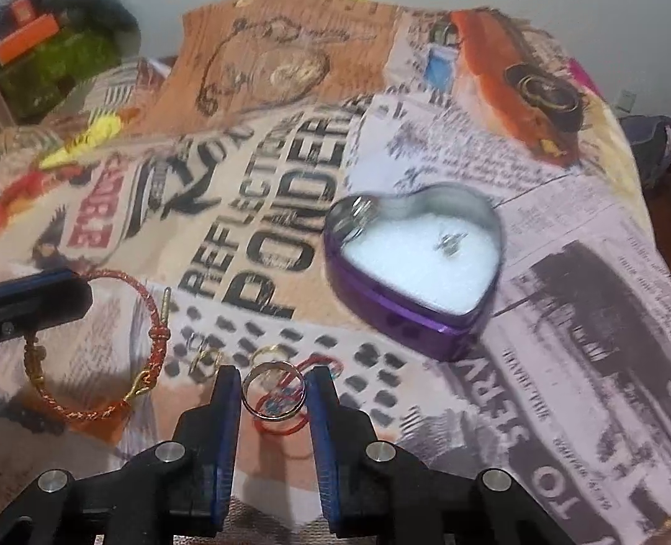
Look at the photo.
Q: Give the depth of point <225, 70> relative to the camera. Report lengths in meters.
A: 0.526 meters
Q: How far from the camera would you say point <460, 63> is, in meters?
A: 0.548 meters
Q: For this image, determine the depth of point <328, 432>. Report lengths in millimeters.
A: 87 millimeters
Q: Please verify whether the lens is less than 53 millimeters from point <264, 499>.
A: No
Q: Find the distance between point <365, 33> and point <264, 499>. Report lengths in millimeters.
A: 618 millimeters
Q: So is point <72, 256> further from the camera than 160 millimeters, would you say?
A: Yes
